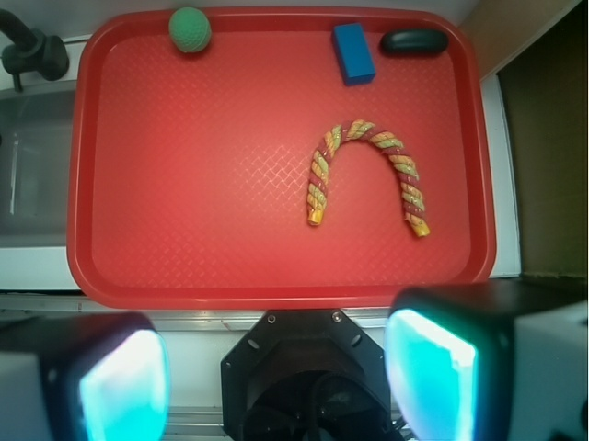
Operator: What is the distance between the camera and the blue block at (353, 52), in mm? Just the number.
Robot: 301
Operator: Distance from camera to the red tray at (184, 185): does it exceed 230 mm?
Robot: yep
Operator: How far is it from the spot at (461, 244) over to the red tray at (184, 185), in mm? Just the number.
Robot: 284
Operator: Depth of the spot at (538, 165) from the viewer, in mm? Just the number.
Robot: 283
Operator: the depth at the spot at (461, 244), in mm? Just the number.
Robot: 300
Operator: Tell me how far it is between the blue block at (353, 52) and the spot at (165, 275). (Unit: mm) Just the number.
Robot: 291
Operator: Give an estimate of the distance between the spot at (538, 165) and the spot at (563, 272). (Unit: mm) Just the number.
Robot: 107
